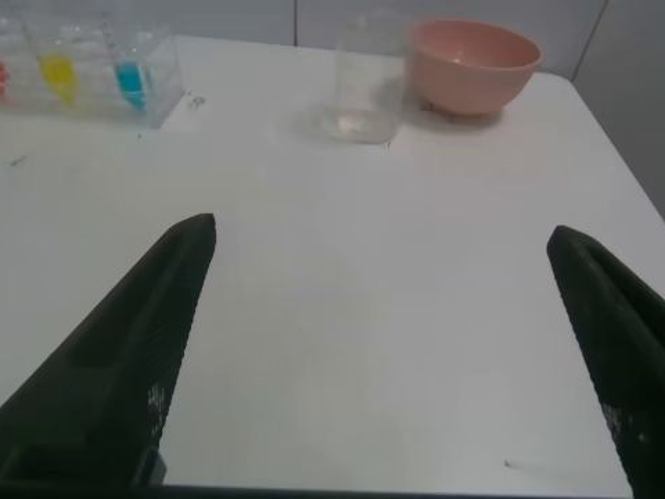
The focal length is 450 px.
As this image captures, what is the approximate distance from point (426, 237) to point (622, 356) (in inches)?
10.82

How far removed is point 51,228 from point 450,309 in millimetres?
302

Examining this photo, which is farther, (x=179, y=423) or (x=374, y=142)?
(x=374, y=142)

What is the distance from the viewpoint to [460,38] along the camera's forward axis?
1.759 feet

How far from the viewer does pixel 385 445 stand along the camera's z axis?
0.236 metres

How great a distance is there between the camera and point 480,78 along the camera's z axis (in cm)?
44.0

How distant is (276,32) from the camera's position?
0.624 meters

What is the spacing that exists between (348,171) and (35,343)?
275 millimetres

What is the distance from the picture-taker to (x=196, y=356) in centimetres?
26.9

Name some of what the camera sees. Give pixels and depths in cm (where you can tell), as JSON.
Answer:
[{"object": "yellow tube", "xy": [56, 63], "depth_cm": 43.2}, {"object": "beaker", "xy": [367, 83]}]

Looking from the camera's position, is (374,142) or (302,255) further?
(374,142)

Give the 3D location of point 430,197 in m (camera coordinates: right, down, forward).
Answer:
(0.087, -0.046, 0.397)

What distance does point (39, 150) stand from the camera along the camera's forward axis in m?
0.418

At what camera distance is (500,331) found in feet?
0.961

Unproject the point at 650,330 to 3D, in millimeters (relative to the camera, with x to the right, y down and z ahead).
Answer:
(61, 16, 84)

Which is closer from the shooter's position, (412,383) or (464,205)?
(412,383)

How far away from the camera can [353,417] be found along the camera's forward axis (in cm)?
24.6

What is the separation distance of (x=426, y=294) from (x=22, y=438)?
10.79 inches
